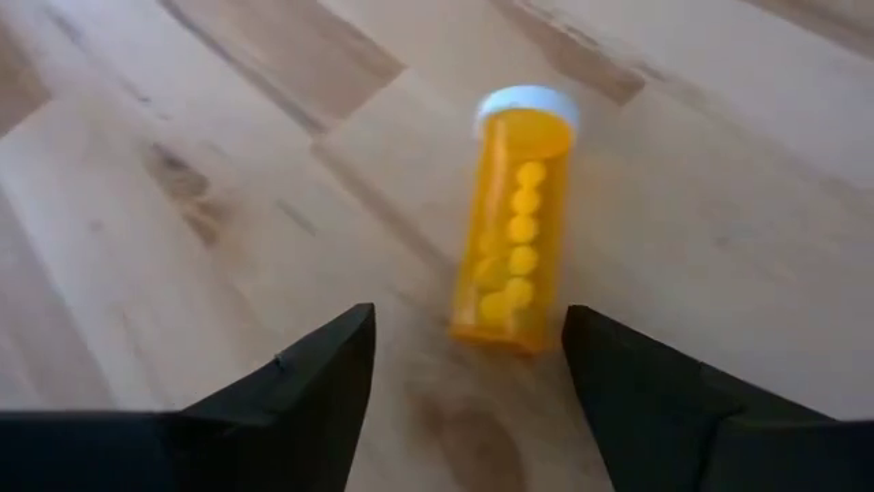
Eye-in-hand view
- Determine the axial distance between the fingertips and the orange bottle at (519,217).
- Looks like 0.7 cm.
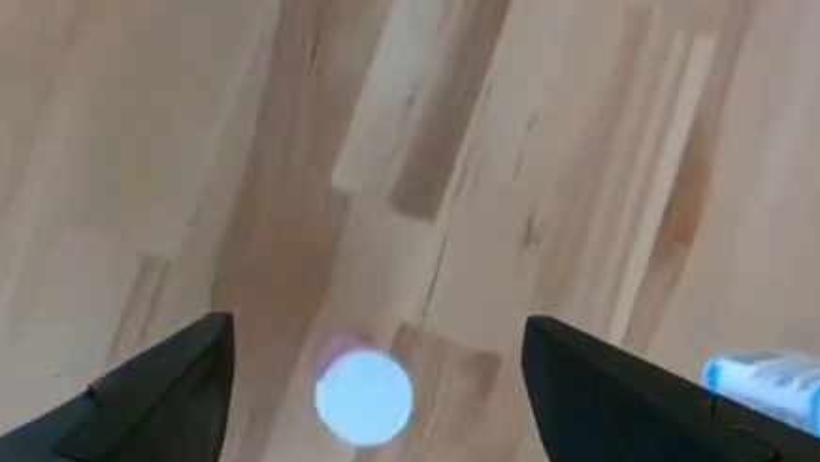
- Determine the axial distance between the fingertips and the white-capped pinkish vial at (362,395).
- Looks like 5.3 cm.
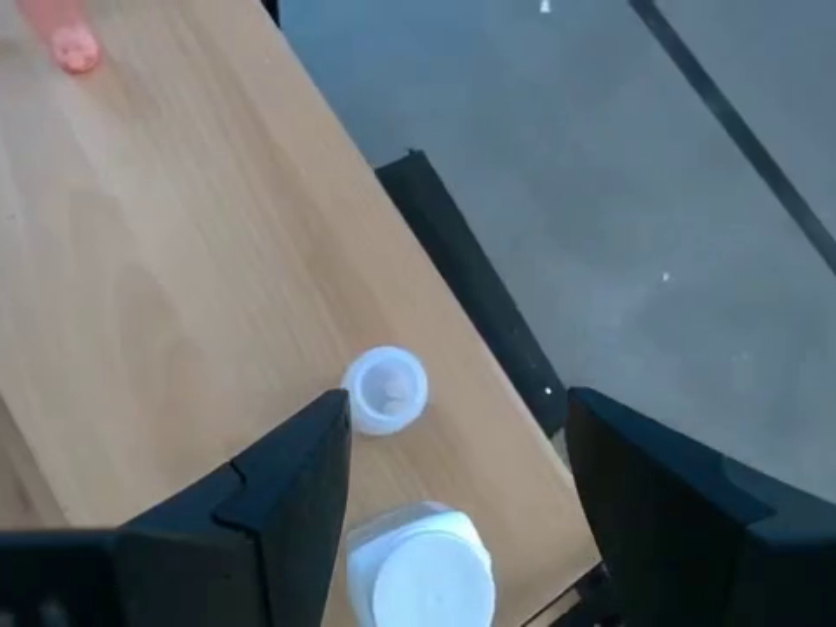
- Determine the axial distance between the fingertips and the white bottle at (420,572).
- Looks like 4.1 cm.
